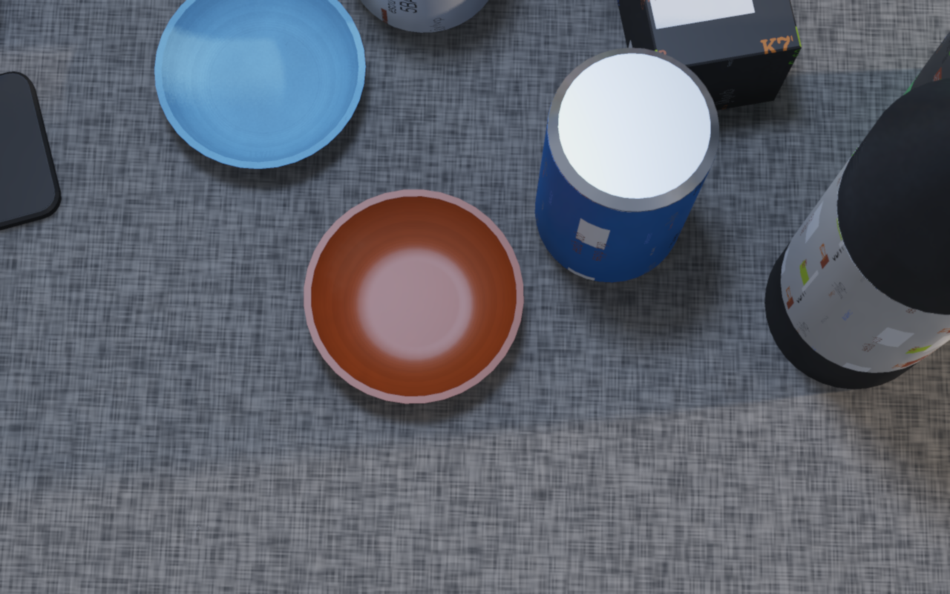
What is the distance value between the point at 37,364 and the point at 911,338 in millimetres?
373

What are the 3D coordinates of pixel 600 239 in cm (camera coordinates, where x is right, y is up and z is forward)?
(5.1, 2.3, 69.3)

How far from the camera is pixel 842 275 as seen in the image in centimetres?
63.0

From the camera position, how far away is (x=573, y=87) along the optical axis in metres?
0.656

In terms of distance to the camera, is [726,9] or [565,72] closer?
[726,9]

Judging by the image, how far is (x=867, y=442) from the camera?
2.455 feet

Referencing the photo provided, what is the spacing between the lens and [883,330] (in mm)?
645

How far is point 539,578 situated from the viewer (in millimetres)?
734

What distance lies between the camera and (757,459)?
746 mm

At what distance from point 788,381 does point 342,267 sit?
20.3cm

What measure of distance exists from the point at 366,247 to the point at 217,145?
81 mm

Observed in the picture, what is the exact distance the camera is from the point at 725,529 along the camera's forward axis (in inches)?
29.10

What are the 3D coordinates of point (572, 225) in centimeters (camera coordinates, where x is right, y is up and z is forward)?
(4.0, 2.9, 69.5)

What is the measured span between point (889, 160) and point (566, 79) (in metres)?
0.143

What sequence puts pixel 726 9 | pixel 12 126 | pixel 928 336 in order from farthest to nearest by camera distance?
pixel 12 126, pixel 726 9, pixel 928 336

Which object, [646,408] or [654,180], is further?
[646,408]

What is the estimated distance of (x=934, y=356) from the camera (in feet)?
2.485

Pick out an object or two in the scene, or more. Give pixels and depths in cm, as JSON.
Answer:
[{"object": "can", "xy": [623, 162], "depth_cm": 64.9}]
